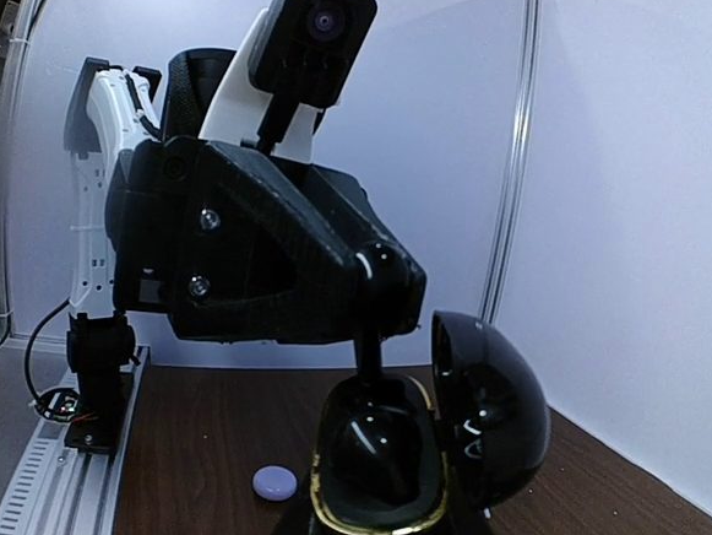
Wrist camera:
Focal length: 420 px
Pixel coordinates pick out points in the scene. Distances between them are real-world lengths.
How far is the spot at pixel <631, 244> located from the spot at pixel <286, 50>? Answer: about 67.2 cm
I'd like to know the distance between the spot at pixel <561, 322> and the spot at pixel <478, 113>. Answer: about 46.1 cm
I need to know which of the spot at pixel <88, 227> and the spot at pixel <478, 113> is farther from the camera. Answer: the spot at pixel <478, 113>
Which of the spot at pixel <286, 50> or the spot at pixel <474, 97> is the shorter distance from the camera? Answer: the spot at pixel <286, 50>
